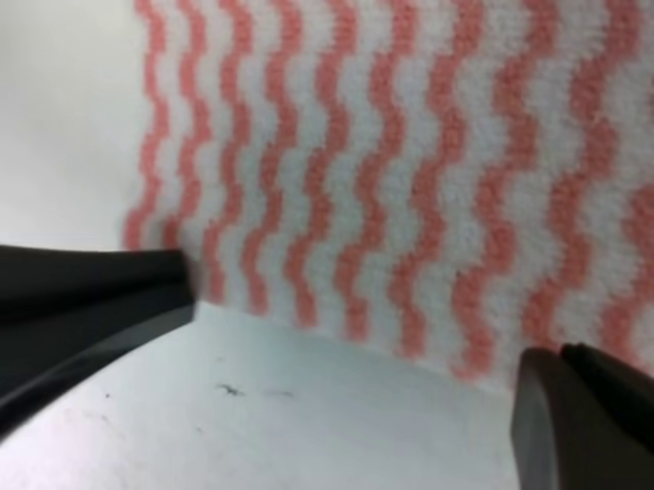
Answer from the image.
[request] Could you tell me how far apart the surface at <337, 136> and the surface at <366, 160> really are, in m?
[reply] 0.009 m
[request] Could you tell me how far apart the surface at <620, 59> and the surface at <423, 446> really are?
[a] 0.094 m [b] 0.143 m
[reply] a
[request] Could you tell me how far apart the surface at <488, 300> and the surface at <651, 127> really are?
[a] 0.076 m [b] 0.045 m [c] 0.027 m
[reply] b
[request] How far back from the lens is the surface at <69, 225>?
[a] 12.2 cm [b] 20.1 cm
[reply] b
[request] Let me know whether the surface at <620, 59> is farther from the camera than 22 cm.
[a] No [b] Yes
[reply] a
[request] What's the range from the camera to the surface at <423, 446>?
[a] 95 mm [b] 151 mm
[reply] b
